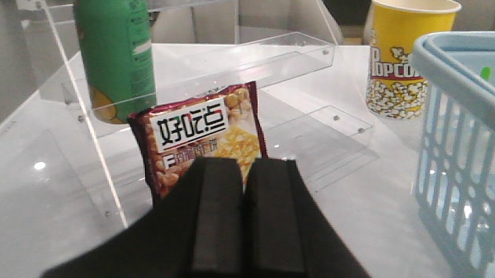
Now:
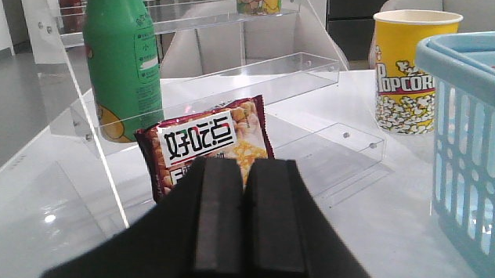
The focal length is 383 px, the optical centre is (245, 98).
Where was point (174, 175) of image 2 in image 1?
[166, 160]
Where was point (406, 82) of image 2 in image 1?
[398, 68]
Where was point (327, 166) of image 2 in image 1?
[316, 148]
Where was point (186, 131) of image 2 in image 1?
[179, 117]
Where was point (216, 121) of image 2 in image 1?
[209, 108]
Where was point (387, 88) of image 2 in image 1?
[379, 73]
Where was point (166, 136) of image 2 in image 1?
[159, 123]
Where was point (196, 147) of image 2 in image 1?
[189, 133]
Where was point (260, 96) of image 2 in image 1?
[254, 82]
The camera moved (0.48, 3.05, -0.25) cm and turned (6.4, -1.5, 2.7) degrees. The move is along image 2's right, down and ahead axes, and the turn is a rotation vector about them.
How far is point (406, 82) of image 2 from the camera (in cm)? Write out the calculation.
In image 1: (398, 68)
Lens distortion: small
Without the rotation = (398, 68) rotated by (-6.4, 1.5, -2.7) degrees = (409, 103)
Shift in y = 103 - 82 = 21 px
Pixels from centre = 103 - 98 = 5 px
Depth = (focal length × move down - pixels from centre × move ahead) / shift = (383 × 3.05 - 5 × (-0.25)) / 21 = (1168.15 - (-1.25)) / 21 = 1169.4 / 21 = 55.7 cm
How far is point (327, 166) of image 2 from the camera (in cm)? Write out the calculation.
In image 1: (316, 148)
Lens distortion: small
Without the rotation = (316, 148) rotated by (-6.4, 1.5, -2.7) degrees = (331, 189)
Shift in y = 189 - 166 = 23 px
Pixels from centre = 189 - 98 = 91 px
Depth = (focal length × move down - pixels from centre × move ahead) / shift = (383 × 3.05 - 91 × (-0.25)) / 23 = (1168.15 - (-22.75)) / 23 = 1190.9 / 23 = 51.8 cm
